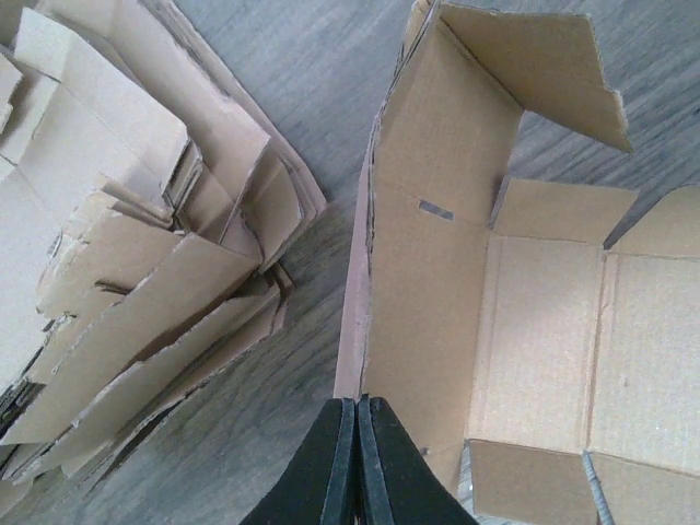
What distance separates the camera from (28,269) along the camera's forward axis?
0.357 meters

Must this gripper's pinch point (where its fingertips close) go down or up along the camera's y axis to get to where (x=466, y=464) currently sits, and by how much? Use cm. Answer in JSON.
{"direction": "down", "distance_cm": 6.9}

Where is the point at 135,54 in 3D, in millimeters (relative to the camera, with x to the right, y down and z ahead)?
(-194, -188, 375)

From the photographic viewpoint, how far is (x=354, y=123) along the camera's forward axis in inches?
11.91

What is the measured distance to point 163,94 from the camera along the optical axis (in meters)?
0.346

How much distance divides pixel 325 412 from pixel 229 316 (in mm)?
177

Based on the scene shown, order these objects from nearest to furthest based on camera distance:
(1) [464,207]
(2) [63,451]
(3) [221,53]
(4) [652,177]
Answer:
(1) [464,207] → (4) [652,177] → (2) [63,451] → (3) [221,53]

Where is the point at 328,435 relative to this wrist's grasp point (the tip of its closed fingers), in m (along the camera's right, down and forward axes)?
(-0.005, -0.006, -0.023)

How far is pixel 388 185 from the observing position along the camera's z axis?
6.29 inches

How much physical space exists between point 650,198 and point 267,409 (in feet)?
0.844

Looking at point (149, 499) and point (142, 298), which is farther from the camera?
point (149, 499)

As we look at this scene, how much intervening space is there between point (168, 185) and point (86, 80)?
0.149m

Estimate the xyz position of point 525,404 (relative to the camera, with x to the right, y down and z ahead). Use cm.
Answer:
(8.8, 7.1, 22.0)

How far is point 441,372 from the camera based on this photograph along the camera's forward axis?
0.657 feet

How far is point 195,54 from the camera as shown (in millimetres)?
352

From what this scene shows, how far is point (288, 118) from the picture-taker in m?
0.326

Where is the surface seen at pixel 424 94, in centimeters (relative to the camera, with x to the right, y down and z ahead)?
(2.7, -6.5, 16.3)

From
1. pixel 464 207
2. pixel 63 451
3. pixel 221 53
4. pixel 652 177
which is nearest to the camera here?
pixel 464 207

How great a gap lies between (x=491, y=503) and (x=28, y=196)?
0.443 meters

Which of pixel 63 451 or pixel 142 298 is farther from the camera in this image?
pixel 63 451

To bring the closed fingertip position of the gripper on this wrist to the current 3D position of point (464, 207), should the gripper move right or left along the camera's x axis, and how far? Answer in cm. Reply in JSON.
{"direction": "right", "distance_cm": 5.2}

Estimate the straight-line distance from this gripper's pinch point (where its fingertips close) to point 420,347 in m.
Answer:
0.094

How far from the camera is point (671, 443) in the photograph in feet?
0.632

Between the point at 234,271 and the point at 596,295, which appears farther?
the point at 234,271

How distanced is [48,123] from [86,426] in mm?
291

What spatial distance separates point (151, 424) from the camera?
10.85 inches

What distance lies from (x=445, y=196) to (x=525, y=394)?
0.113m
